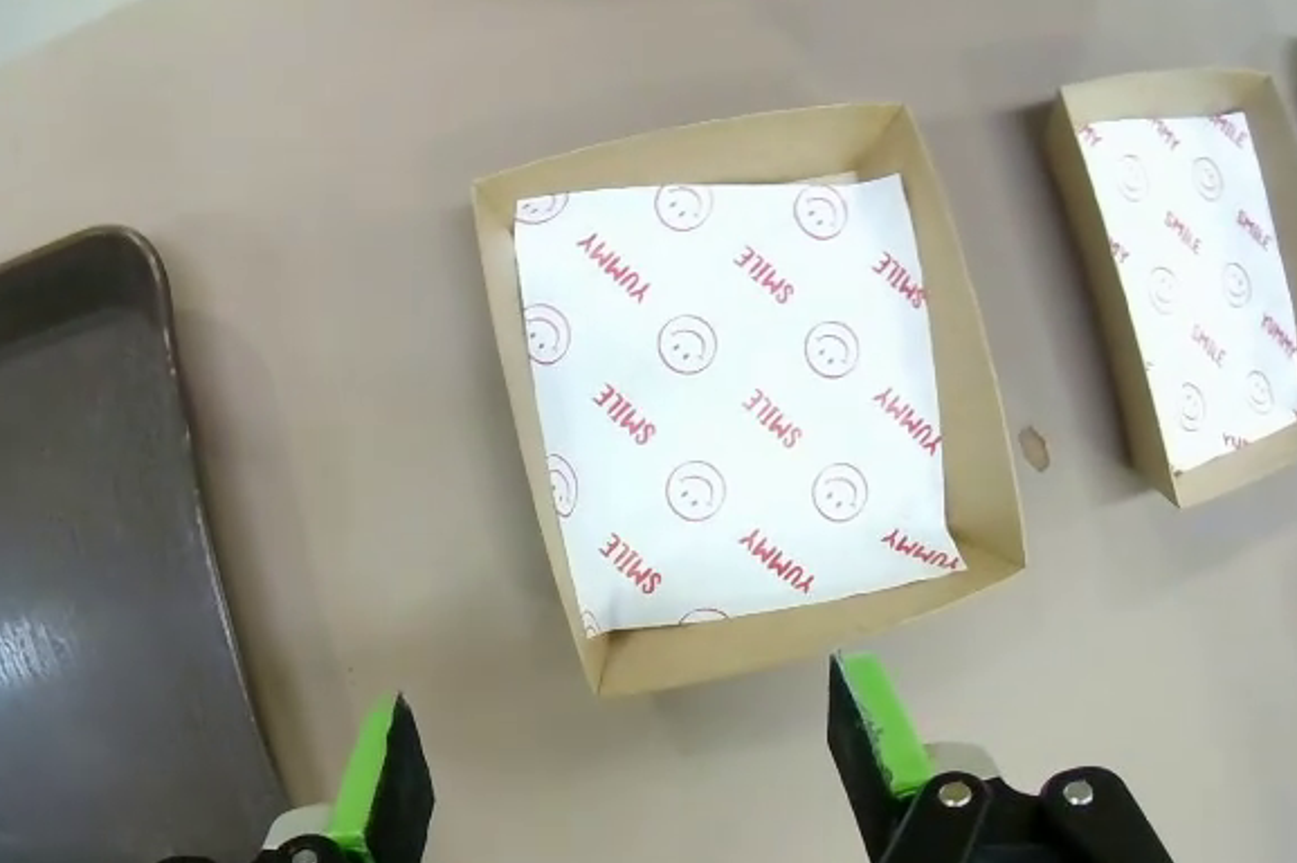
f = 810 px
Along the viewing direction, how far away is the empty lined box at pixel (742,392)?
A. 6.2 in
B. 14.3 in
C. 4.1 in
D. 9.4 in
D
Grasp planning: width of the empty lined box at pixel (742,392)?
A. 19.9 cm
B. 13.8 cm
B
